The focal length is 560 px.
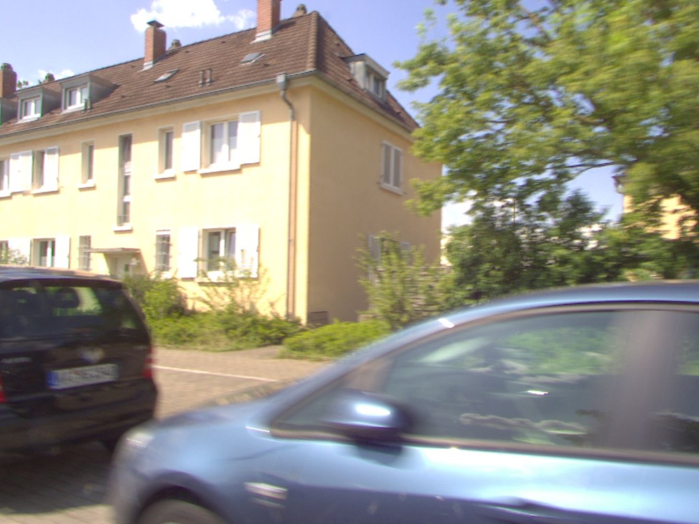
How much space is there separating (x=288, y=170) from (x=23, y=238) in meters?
11.2

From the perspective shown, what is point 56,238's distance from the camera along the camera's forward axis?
767 inches

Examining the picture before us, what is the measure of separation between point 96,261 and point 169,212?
3.43m

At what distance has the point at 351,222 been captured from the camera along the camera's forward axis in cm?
1582

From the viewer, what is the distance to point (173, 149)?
16508 millimetres

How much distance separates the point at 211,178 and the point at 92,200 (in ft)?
16.6

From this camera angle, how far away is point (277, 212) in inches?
570

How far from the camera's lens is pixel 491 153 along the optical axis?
10.5 metres

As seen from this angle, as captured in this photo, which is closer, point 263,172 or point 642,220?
point 642,220

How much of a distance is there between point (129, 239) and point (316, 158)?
6.76 m

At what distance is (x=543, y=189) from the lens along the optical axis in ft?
42.1

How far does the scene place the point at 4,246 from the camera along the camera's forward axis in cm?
2095

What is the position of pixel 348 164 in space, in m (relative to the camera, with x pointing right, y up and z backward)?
(-0.03, 2.59, -15.62)

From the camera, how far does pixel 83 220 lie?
60.7 ft

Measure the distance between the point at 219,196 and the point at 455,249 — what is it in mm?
7085

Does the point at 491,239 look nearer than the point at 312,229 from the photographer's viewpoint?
Yes

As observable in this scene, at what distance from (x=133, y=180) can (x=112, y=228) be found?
1633 mm

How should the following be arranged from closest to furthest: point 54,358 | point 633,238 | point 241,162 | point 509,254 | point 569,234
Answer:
point 54,358 < point 633,238 < point 569,234 < point 509,254 < point 241,162

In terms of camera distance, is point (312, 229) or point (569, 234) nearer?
point (569, 234)

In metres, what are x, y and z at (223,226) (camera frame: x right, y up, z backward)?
(-3.39, 0.93, -15.42)

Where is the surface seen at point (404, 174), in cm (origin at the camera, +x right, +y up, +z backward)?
(183, 277, -1865)

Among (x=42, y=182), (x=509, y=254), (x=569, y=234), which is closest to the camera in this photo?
(x=569, y=234)

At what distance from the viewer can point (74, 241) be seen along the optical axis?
18.7 m
